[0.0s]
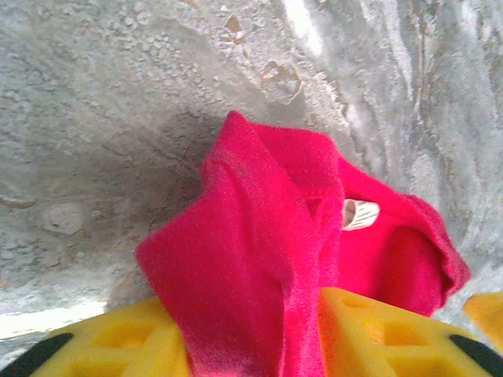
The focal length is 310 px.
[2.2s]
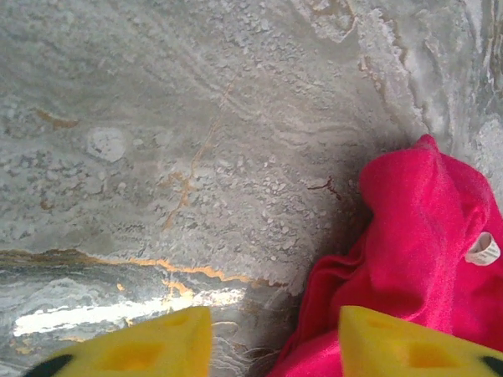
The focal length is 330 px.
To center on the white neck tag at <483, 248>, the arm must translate right.
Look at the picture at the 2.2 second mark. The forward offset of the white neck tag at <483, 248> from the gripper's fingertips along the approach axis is 9.3cm.
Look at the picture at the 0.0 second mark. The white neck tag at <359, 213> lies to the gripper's right.
